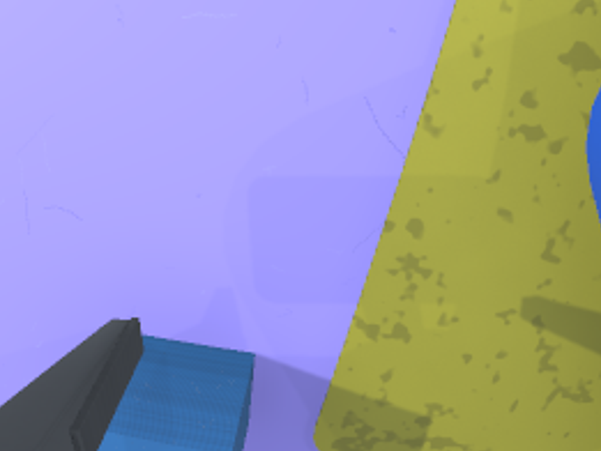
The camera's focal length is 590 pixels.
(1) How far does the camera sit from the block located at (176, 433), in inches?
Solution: Its depth is about 5.4 inches.
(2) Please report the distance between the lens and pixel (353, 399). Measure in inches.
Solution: The camera is 6.9 inches from pixel (353, 399).
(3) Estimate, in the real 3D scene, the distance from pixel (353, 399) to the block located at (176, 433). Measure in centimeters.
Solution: Approximately 6.1 centimeters.
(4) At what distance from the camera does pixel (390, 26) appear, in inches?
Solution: 5.4 inches.
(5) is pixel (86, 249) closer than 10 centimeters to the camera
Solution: No.
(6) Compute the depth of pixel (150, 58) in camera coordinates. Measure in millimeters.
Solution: Somewhere near 144 millimeters.
